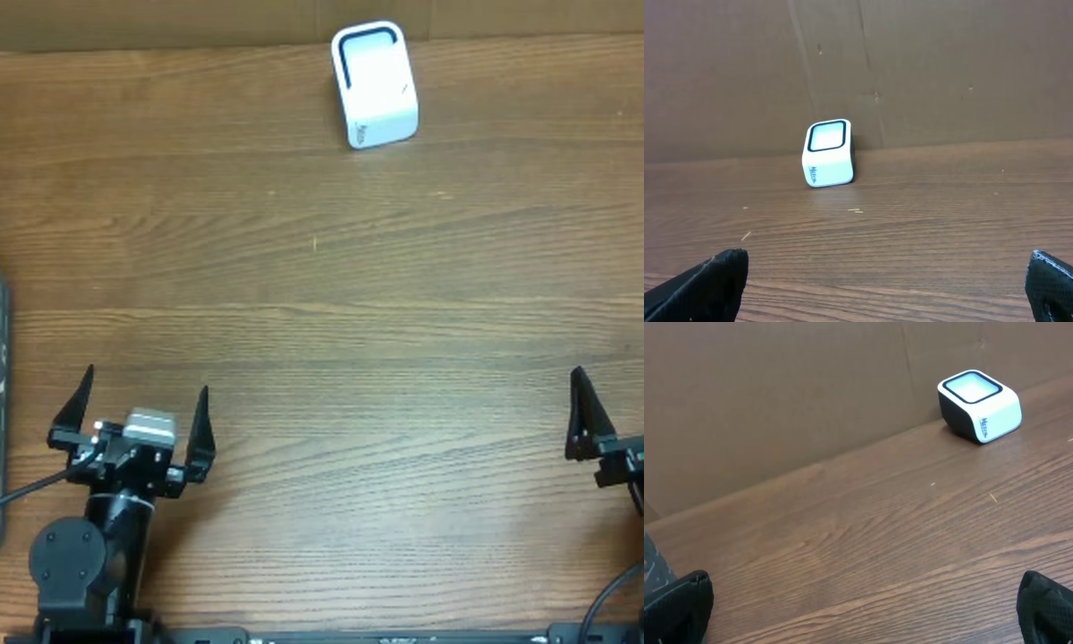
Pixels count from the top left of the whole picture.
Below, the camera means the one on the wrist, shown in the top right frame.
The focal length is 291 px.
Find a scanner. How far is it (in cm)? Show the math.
Location: (828, 153)
Edge pixels: (802, 155), (851, 151)
Span in the image = √((851 - 802)² + (155 - 151)²) = 49 px
Physical span ≈ 9.2 cm
Depth = focal length · physical span / span in the image = 291 · 9.2 / 49 = 54.6 cm
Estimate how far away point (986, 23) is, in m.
0.513
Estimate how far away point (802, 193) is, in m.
0.534
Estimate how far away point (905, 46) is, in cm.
56.2
